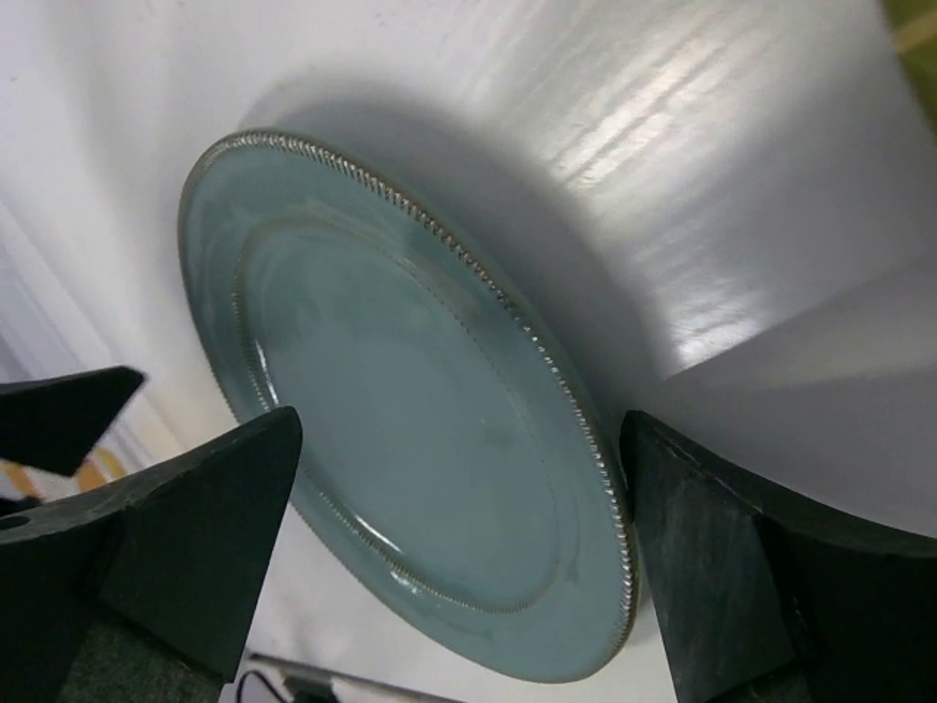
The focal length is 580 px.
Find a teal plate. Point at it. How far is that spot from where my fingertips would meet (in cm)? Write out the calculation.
Where the fingertips would meet: at (459, 419), depth ≈ 14.9 cm
Teal plate: at (457, 479), depth ≈ 19.7 cm
Ahead = object depth - fingertip depth = 19.7 - 14.9 = 4.8 cm
Right of the fingertips ≈ -0.2 cm
Down from the fingertips ≈ 2.7 cm
Total distance = √(ahead² + right² + down²) = √(4.8² + (-0.2)² + 2.7²) = 5.5 cm
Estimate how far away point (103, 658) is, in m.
0.073
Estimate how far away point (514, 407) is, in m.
0.155
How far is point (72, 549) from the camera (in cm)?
6.7
